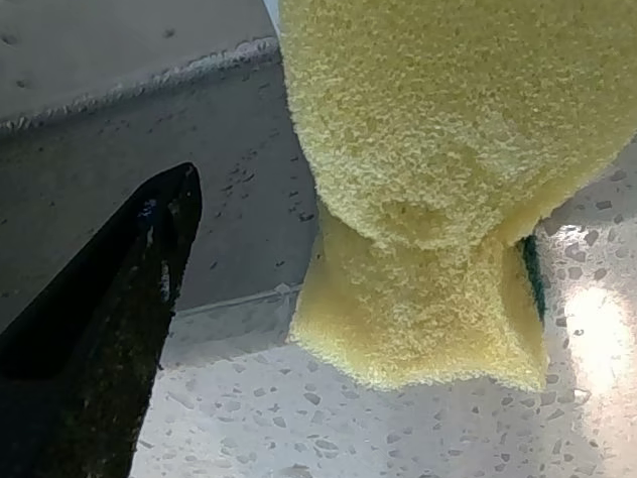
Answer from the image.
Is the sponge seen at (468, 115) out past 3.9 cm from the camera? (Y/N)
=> Y
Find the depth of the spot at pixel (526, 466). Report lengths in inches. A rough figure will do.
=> 6
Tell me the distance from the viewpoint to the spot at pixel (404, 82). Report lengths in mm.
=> 87
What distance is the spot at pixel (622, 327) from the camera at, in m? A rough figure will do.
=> 0.13
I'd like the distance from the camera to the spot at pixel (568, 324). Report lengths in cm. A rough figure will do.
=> 13
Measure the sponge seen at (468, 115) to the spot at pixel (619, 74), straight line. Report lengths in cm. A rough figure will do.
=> 2
